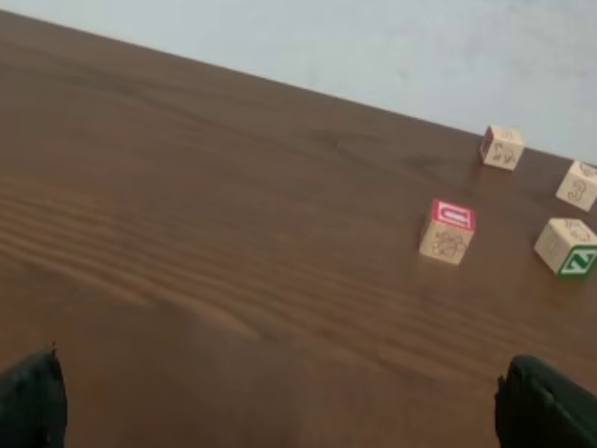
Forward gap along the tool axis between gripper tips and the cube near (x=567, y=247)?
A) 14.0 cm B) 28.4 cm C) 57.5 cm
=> B
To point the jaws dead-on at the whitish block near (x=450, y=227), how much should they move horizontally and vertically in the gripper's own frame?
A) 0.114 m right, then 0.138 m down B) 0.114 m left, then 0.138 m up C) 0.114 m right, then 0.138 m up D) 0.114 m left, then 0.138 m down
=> A
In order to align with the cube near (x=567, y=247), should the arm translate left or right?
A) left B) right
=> B
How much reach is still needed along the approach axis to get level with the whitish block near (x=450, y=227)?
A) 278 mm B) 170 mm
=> A
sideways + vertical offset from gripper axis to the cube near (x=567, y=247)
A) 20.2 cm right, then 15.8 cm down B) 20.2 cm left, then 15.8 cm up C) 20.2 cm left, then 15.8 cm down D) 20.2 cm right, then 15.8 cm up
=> A
